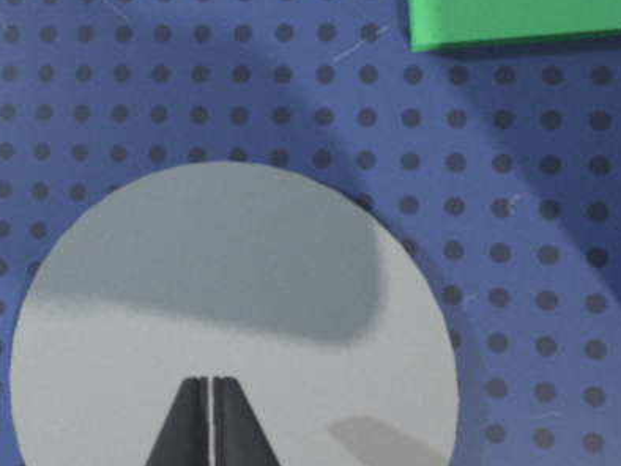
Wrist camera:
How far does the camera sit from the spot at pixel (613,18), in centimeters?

14.7 cm

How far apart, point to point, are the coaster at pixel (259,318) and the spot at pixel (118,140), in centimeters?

5.4 cm

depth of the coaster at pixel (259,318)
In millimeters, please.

154 mm

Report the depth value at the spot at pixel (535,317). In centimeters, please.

15.6 cm

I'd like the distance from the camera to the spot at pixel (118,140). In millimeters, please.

158 mm

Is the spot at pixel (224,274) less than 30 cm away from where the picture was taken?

Yep

